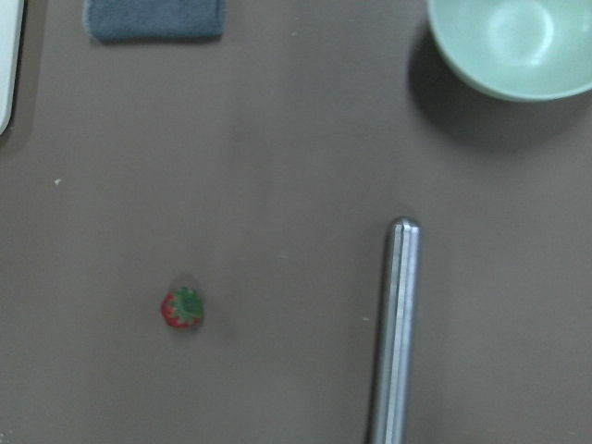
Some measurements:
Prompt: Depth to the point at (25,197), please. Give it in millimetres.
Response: 388 millimetres

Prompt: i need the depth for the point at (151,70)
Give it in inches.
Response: 14.5 inches

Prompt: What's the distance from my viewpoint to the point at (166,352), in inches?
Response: 14.3 inches

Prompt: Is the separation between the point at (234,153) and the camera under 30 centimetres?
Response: No

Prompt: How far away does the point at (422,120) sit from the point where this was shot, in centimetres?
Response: 33.0 centimetres

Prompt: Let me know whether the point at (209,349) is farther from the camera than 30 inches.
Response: No

